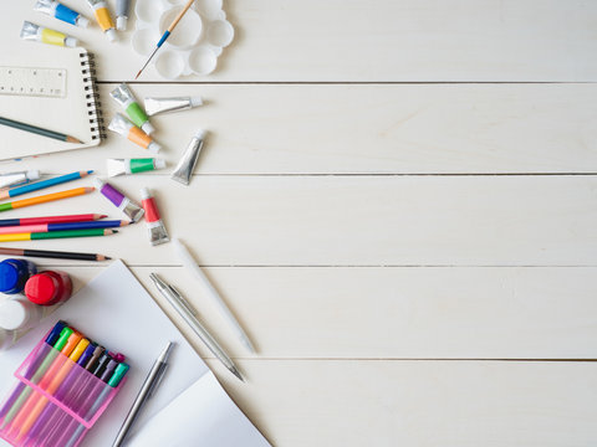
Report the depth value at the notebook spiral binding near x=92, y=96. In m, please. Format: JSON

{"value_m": 0.81}

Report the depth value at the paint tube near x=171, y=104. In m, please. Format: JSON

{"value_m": 0.82}

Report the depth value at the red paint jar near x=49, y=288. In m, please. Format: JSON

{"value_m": 0.78}

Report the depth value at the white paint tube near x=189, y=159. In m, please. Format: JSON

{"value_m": 0.82}

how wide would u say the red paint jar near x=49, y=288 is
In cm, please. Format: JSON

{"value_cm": 5}

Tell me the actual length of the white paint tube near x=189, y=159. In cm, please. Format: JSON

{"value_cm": 6}

